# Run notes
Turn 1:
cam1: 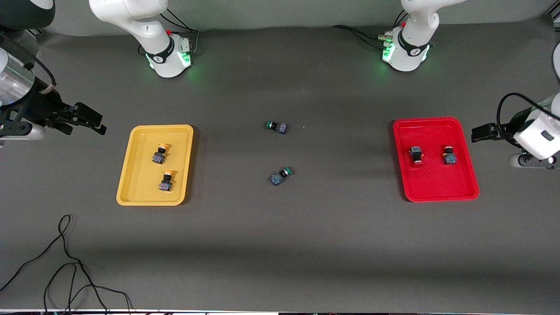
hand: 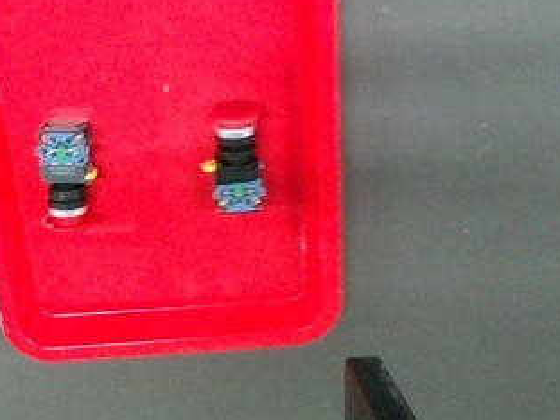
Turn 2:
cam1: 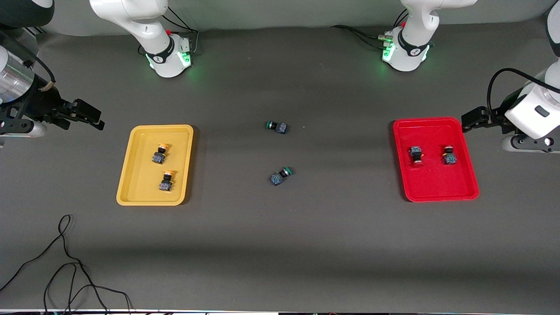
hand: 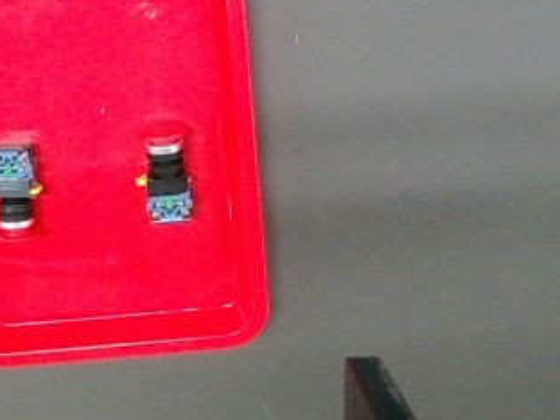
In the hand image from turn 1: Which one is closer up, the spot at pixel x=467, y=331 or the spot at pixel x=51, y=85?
spot at pixel x=51, y=85
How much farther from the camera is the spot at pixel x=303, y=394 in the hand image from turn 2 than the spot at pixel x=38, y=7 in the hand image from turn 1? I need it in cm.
20.6
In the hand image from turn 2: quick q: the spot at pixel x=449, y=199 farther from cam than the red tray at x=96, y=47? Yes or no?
yes
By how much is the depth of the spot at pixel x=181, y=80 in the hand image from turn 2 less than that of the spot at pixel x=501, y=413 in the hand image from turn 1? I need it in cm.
11.1
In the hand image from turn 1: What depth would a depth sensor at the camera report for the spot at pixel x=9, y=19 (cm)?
45.7
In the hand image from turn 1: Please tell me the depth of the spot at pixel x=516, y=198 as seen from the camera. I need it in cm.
56.4
